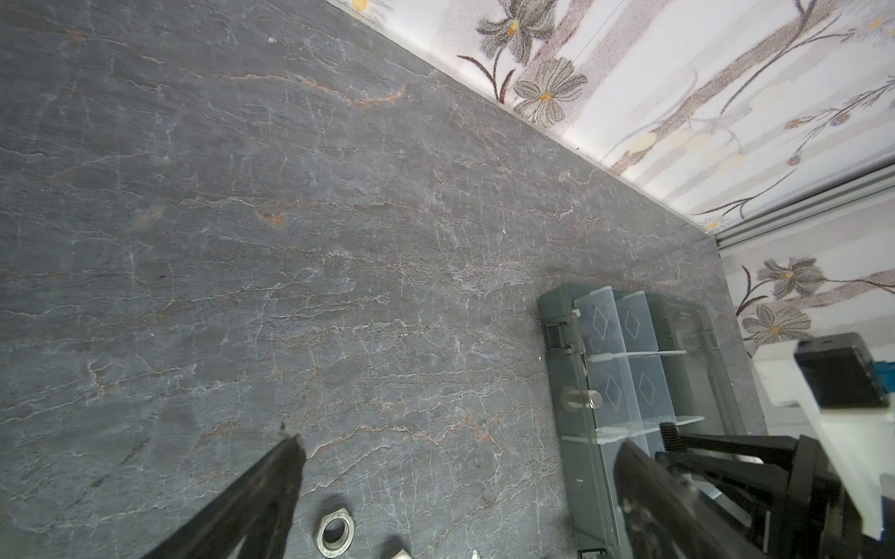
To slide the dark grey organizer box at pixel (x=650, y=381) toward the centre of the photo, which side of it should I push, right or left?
right

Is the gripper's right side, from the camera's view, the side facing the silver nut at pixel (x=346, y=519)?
no

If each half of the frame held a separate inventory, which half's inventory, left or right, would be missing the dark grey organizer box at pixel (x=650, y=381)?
left

